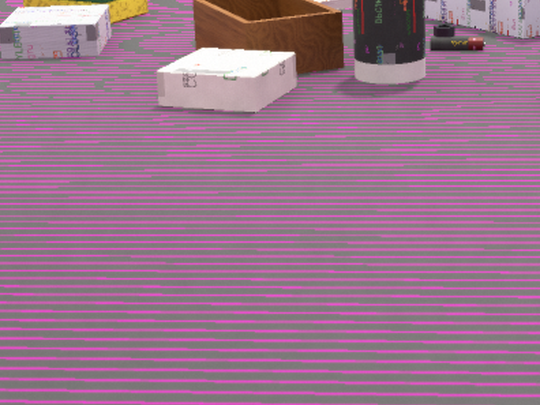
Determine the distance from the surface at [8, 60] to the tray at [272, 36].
24.4 cm.
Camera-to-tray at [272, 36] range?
115.6 cm.
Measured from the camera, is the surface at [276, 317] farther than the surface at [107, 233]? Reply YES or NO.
NO.
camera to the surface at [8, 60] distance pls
126.3 cm.
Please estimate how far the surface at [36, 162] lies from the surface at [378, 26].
29.3 cm.
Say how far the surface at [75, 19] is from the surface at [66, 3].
13.8 cm.
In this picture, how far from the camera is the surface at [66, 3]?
140.1 cm.
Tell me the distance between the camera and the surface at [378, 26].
111.8 cm.
